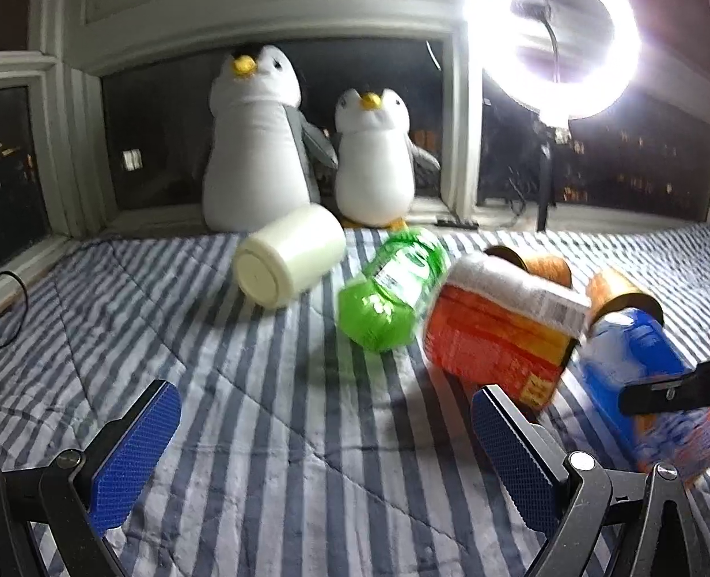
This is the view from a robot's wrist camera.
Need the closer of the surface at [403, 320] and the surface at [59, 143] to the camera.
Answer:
surface at [403, 320]
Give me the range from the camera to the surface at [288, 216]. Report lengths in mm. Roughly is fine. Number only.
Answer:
338
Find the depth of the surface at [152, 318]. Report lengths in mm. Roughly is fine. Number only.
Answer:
304
